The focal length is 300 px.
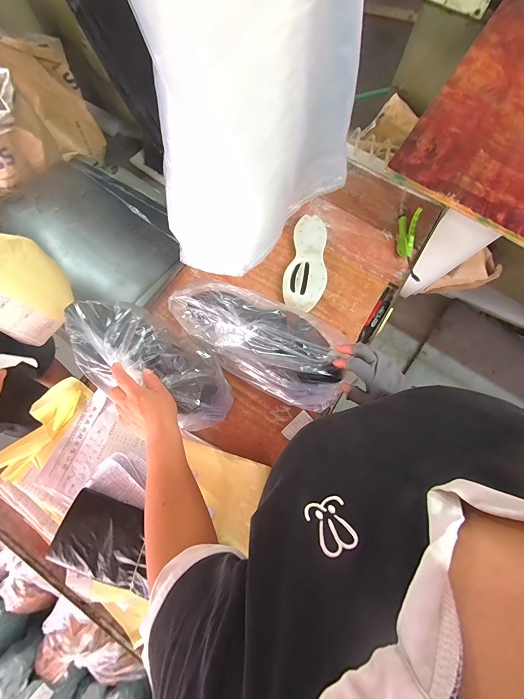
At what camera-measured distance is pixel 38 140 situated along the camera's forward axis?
1321 millimetres

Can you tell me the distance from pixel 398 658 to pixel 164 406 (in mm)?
373

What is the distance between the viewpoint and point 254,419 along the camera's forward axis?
0.659 meters

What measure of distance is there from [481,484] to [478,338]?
1.548 meters

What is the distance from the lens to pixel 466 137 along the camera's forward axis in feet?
2.129

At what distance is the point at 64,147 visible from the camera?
160.3 centimetres

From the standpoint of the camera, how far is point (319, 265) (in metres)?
0.756

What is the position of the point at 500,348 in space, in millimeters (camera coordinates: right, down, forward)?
(1121, -4, 1422)

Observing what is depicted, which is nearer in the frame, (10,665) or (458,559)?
(458,559)

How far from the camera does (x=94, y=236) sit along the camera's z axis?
1250 millimetres

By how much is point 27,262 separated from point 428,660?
2.906 ft

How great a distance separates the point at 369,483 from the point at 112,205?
4.733 ft

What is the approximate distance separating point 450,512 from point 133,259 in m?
1.277

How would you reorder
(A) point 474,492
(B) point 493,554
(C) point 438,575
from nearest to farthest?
1. (C) point 438,575
2. (B) point 493,554
3. (A) point 474,492

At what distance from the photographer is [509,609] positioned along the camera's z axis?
147 mm

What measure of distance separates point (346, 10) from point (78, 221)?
4.393 ft

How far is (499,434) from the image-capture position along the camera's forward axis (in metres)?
0.232

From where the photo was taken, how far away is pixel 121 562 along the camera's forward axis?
0.530 meters

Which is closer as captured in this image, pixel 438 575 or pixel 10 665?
pixel 438 575

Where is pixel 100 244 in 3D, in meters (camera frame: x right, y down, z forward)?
(-0.661, -0.431, 1.241)

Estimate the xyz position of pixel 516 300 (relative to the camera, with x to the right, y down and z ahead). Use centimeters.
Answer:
(114.8, -22.1, 136.9)

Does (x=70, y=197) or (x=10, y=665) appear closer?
(x=10, y=665)

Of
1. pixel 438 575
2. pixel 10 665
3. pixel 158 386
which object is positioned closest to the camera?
pixel 438 575
